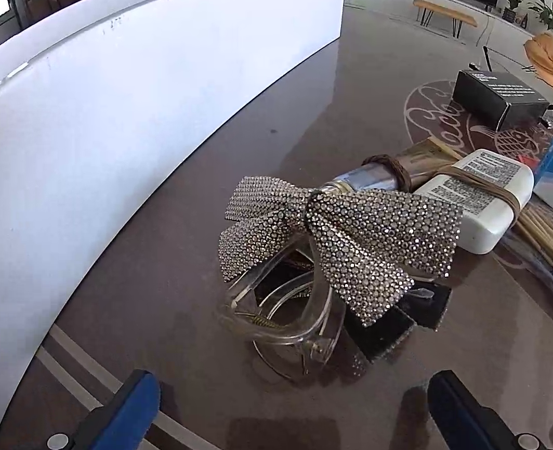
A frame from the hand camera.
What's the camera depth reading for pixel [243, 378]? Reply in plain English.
The distance between the camera and pixel [243, 378] comes out to 10.9 centimetres.
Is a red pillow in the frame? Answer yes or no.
no
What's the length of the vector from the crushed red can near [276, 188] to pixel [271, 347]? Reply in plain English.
I don't see the crushed red can anywhere in the frame.
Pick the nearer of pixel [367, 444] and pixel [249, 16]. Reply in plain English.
Looking at pixel [367, 444] and pixel [249, 16], the camera sits closer to pixel [367, 444].
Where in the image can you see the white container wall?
[91, 128]
